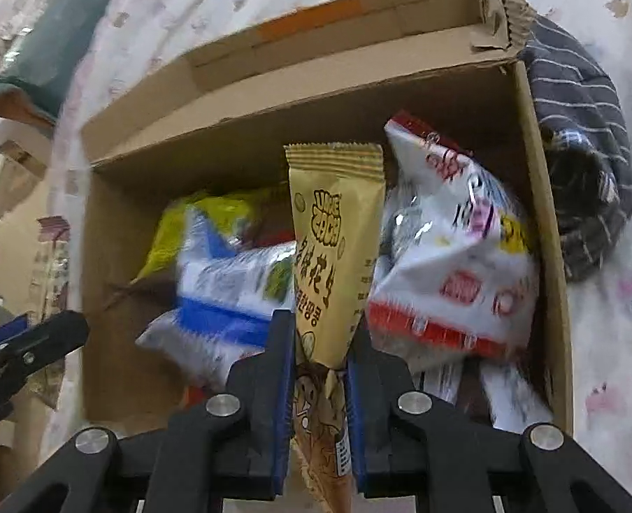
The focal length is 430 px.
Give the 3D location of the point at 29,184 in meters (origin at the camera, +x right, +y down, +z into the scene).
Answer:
(-1.523, -0.343, 1.900)

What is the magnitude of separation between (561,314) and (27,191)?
2383mm

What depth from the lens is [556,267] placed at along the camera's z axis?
152 millimetres

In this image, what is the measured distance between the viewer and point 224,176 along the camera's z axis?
11.78 inches

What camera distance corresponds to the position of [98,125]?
0.286 metres

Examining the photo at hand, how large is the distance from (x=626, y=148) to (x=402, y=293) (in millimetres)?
185

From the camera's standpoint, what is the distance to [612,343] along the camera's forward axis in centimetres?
21.5

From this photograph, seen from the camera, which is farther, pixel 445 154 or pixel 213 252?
pixel 213 252

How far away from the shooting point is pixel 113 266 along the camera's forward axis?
0.287 m

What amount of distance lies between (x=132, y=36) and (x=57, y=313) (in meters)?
0.448

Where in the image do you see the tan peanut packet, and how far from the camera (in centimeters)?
(336,252), 9.1 centimeters

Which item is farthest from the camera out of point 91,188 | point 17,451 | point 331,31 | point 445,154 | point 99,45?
point 17,451

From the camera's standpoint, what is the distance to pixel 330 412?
104mm

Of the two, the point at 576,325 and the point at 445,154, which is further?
the point at 576,325

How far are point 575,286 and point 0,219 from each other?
2.581 m

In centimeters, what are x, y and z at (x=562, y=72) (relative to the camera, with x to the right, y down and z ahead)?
(16.3, -11.7, 23.0)

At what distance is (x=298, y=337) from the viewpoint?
0.340ft

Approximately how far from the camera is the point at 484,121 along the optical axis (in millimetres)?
224
